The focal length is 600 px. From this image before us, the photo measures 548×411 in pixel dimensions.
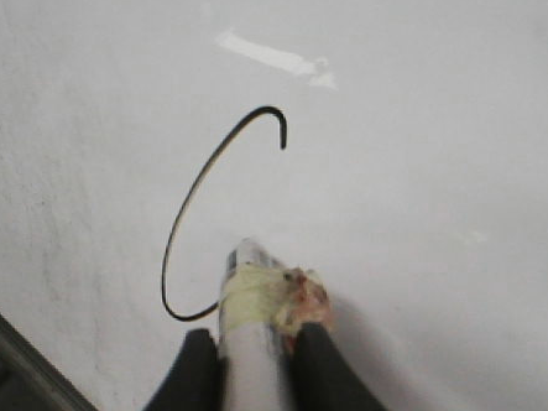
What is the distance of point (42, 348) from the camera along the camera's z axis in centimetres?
30.5

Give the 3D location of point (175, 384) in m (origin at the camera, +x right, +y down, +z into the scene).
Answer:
(-0.015, 0.027, 0.091)

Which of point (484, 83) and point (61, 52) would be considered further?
point (61, 52)

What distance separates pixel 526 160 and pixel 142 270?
6.20 inches

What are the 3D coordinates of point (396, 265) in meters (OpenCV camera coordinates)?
(0.037, 0.018, 0.184)

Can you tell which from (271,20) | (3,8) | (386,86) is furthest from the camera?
(3,8)

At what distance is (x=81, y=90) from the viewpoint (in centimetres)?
26.7

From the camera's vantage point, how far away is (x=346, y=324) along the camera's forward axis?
197mm

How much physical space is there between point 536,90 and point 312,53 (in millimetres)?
69

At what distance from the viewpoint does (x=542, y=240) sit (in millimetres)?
160

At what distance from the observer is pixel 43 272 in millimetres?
298

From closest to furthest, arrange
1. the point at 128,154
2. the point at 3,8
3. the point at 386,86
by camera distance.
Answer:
the point at 386,86 → the point at 128,154 → the point at 3,8

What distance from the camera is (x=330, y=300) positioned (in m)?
0.199

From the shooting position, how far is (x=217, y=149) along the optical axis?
0.731ft

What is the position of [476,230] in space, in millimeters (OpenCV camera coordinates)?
(56, 7, 169)

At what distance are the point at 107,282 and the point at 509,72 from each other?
18.6cm

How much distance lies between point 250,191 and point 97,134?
0.088m

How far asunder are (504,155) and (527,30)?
3.2cm

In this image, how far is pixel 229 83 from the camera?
216mm

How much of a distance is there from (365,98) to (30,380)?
0.752 feet

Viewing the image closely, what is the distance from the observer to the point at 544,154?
0.158 meters

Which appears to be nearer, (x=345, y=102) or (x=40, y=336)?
(x=345, y=102)

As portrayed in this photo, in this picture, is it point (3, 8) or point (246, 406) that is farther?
point (3, 8)
